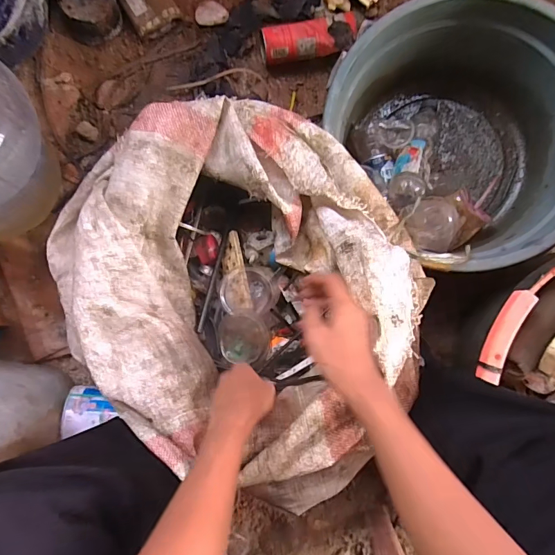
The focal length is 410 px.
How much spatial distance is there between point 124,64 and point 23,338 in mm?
601

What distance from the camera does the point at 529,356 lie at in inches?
23.22

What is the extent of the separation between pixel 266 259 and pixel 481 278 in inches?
15.89

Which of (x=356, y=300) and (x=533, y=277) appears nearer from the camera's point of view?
(x=356, y=300)

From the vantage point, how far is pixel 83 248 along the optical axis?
0.57 metres

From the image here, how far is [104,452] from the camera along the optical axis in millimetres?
564

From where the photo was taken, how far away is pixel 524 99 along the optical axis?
0.77m

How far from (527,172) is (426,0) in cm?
37.3

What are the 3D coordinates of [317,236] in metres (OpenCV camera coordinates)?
(0.063, -0.064, 0.638)

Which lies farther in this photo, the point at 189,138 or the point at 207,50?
the point at 207,50

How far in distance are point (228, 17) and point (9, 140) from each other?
0.57 meters

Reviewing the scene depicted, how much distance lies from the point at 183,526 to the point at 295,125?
1.838ft

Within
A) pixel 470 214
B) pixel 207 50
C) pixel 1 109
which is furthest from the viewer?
pixel 207 50

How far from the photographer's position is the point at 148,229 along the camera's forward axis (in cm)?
61.5

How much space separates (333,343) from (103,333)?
0.34m

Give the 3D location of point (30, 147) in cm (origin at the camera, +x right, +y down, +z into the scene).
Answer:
(-35.3, -18.6, 58.4)

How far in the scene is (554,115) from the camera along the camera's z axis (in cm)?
72.2

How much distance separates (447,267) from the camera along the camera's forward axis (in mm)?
637

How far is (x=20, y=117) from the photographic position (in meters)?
0.55

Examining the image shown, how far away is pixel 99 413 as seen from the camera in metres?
0.69

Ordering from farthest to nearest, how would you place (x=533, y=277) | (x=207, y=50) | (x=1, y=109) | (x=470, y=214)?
1. (x=207, y=50)
2. (x=470, y=214)
3. (x=533, y=277)
4. (x=1, y=109)

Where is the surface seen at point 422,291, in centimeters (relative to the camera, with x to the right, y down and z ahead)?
(19.6, 1.9, 55.1)

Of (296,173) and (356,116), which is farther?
(356,116)
